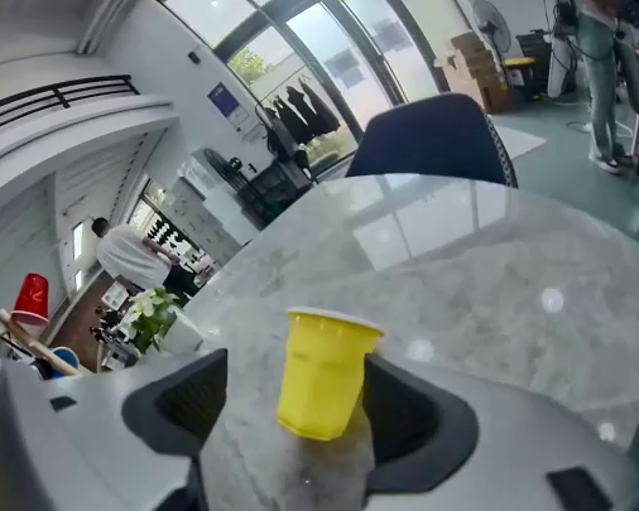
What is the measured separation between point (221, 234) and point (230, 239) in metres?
0.182

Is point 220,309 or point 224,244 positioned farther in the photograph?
point 224,244

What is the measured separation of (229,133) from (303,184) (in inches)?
55.79

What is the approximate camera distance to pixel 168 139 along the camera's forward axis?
7.554 feet

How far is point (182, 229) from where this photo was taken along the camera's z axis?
9.772 feet

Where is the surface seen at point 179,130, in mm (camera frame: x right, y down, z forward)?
(-2172, -2057, 2254)

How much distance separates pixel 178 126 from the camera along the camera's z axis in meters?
2.211

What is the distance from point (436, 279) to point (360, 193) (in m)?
0.241

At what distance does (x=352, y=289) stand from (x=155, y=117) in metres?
3.338

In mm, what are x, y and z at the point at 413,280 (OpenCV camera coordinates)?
(89, 23, 172)

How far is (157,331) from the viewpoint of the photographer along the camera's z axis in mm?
232

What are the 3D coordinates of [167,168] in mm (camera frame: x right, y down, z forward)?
(-2683, -1613, 2612)

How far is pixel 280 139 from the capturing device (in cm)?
229.4

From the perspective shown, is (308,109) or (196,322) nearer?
(196,322)

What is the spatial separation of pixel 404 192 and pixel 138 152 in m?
4.266

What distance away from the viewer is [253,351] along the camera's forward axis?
0.710ft

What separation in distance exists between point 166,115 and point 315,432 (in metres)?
3.599

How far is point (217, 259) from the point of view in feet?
11.329

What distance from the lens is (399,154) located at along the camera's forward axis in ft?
1.172

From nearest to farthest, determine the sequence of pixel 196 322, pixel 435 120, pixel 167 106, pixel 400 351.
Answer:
pixel 400 351, pixel 435 120, pixel 196 322, pixel 167 106

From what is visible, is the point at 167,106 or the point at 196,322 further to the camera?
the point at 167,106

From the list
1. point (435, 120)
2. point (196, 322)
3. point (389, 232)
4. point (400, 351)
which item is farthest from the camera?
point (196, 322)

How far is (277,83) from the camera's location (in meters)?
2.181
